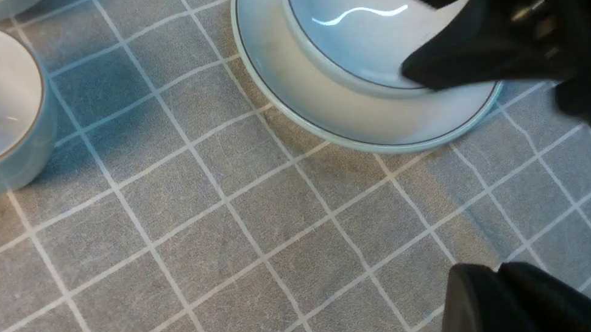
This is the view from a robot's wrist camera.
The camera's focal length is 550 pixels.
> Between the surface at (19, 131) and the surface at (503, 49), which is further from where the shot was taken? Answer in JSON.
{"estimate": "surface at (19, 131)"}
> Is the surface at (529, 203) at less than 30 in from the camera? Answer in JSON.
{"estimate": true}
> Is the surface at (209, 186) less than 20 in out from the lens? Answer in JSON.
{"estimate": true}
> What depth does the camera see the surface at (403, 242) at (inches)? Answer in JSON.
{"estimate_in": 12.8}
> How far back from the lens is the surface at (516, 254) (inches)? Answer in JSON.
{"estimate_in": 13.3}
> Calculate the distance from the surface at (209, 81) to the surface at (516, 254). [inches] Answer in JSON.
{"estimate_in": 8.4}
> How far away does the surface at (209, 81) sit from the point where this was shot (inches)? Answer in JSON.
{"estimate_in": 13.1}
